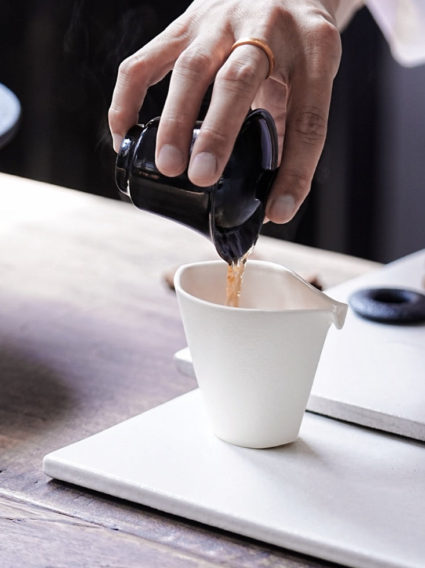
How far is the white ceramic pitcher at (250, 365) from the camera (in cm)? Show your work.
Edge pixels: (261, 261), (261, 448)
Actual span ≈ 9.5 cm
Span in pixels = 448 − 261 = 187 px
Focal length ≈ 2190 px
Depth = focal length × actual span / span in pixels = 2190 × 9.5 / 187 = 111.3 cm
